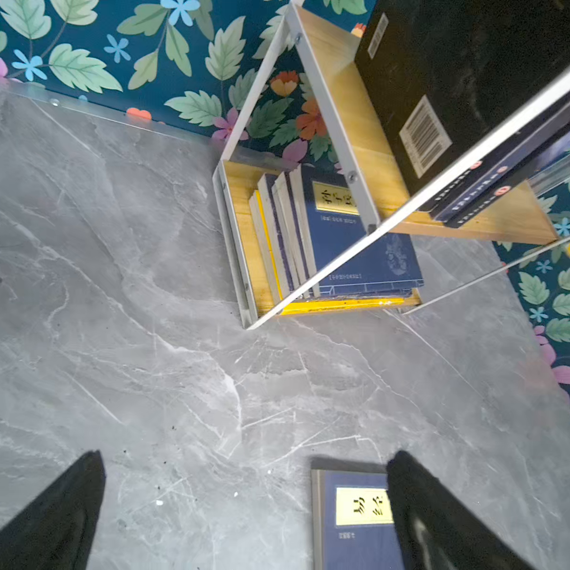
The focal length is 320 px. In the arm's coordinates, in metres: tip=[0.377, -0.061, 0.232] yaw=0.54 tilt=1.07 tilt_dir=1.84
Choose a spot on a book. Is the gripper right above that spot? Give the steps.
Book: pixel (354, 537)
Going straight down, the gripper lands at: (131, 487)
Offset right in the image ≈ 0.223 m
Offset up in the image ≈ -0.043 m
Image right, in the arm's axes = (cos(yaw), sin(yaw)) = (cos(0.54), sin(0.54)) = (0.858, 0.514)
Image up, in the arm's axes = (-sin(yaw), cos(yaw)) = (-0.514, 0.858)
Move = offset right · image right + offset up · image up = 0.223 · (0.858, 0.514) + (-0.043) · (-0.514, 0.858) = (0.213, 0.078) m
New position = tip + move = (0.377, -0.061) + (0.213, 0.078) = (0.590, 0.017) m
Distance to move = √(0.213² + 0.078²) = 0.227 m
Lined up (within 0.02 m)? 0.227 ≥ 0.02, so no
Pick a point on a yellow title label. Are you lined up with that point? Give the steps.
Yellow title label: pixel (364, 507)
Going straight down, the gripper lands at: (131, 487)
Offset right in the image ≈ 0.238 m
Offset up in the image ≈ -0.019 m
Image right, in the arm's axes = (cos(yaw), sin(yaw)) = (cos(0.54), sin(0.54)) = (0.858, 0.514)
Image up, in the arm's axes = (-sin(yaw), cos(yaw)) = (-0.514, 0.858)
Move = offset right · image right + offset up · image up = 0.238 · (0.858, 0.514) + (-0.019) · (-0.514, 0.858) = (0.214, 0.106) m
New position = tip + move = (0.377, -0.061) + (0.214, 0.106) = (0.591, 0.045) m
Distance to move = √(0.214² + 0.106²) = 0.239 m
Lined up (within 0.02 m)? 0.239 ≥ 0.02, so no
